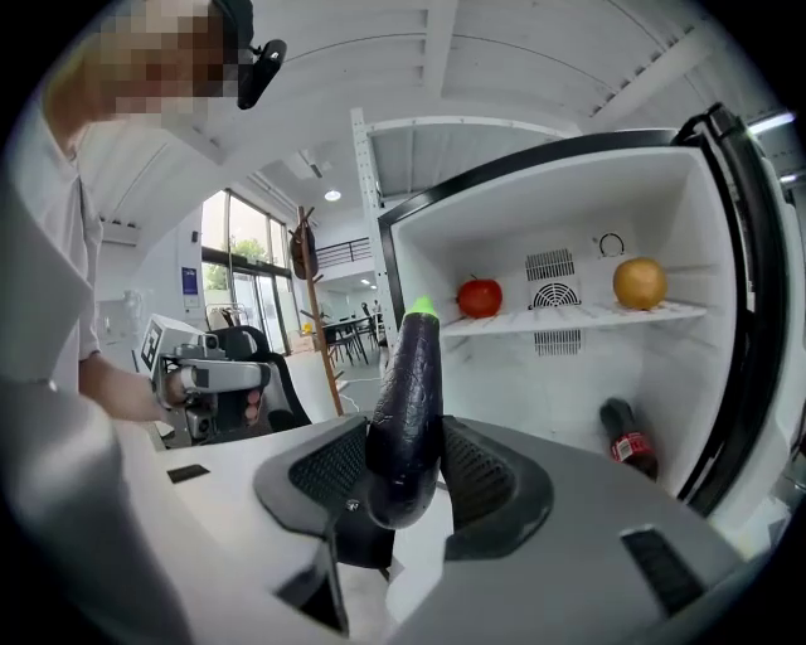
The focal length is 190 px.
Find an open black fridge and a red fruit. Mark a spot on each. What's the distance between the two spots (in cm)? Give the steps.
Open black fridge: pixel (568, 377), depth ≈ 29.3 cm
Red fruit: pixel (479, 296), depth ≈ 32.0 cm
Gap across the image ≈ 24.0 cm
Depth gap = 32.0 - 29.3 = 2.7 cm
Distance = √(gap across the image² + depth gap²) = √(24.0² + 2.7²) = 24.2 cm
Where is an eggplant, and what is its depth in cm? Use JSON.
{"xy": [409, 391], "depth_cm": 10.7}
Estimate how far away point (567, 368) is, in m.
0.294
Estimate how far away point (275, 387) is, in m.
0.718
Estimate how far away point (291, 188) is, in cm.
385.2
